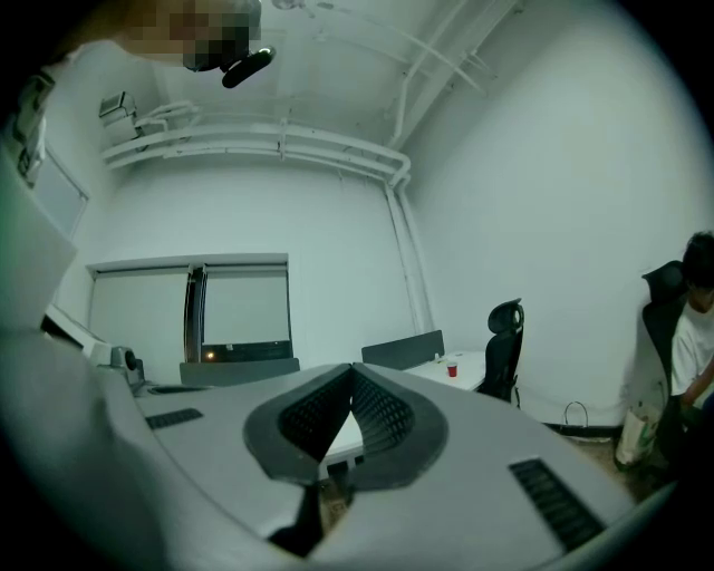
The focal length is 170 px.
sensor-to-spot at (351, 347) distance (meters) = 1.26
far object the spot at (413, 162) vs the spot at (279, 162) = spot at (413, 162)
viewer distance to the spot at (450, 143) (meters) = 1.36
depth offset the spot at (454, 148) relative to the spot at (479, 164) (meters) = 0.19
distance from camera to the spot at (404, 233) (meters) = 1.74
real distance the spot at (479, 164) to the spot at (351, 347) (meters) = 1.95
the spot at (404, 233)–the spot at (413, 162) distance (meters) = 1.11
